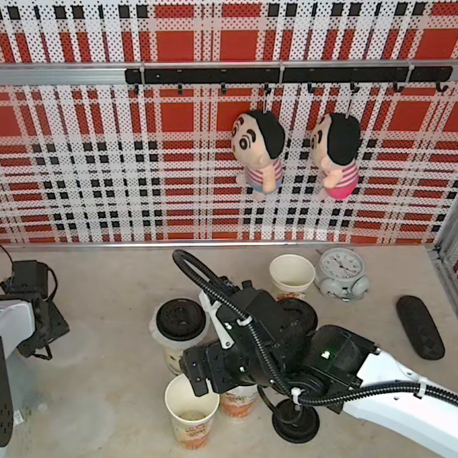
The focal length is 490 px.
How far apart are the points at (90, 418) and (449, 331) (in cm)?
78.6
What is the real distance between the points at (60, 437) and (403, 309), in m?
0.766
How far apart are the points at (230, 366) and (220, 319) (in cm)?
10.8
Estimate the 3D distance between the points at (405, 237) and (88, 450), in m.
0.925
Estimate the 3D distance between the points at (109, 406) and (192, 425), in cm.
24.9
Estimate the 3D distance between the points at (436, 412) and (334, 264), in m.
0.706
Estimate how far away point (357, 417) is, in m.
0.504
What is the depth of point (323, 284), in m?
1.111
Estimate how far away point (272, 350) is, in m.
0.540
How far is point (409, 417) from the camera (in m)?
0.469
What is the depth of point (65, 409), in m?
0.969
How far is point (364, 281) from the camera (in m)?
1.104
